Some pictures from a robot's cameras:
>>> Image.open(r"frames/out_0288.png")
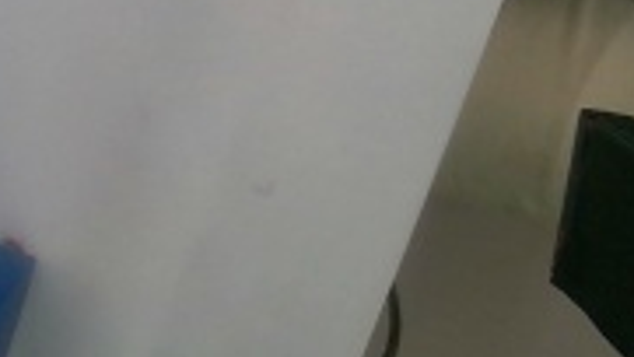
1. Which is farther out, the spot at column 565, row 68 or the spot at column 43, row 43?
spot at column 565, row 68
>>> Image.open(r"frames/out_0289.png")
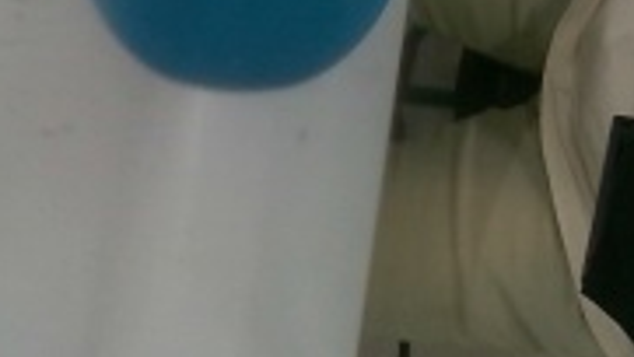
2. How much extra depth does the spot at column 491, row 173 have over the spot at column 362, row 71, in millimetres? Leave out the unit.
147
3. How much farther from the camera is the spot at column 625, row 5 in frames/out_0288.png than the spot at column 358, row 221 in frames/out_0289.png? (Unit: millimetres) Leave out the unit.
78
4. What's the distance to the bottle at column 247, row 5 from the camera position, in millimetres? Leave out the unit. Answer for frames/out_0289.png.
101
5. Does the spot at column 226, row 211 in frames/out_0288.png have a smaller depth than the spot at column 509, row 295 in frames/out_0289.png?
yes
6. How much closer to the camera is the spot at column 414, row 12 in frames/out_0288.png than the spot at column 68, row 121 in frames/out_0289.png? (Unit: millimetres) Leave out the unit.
54
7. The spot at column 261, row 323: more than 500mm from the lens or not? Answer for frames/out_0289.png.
no
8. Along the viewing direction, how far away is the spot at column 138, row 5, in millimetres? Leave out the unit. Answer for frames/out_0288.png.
281
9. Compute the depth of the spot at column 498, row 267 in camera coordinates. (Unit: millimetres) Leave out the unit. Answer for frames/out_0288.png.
991
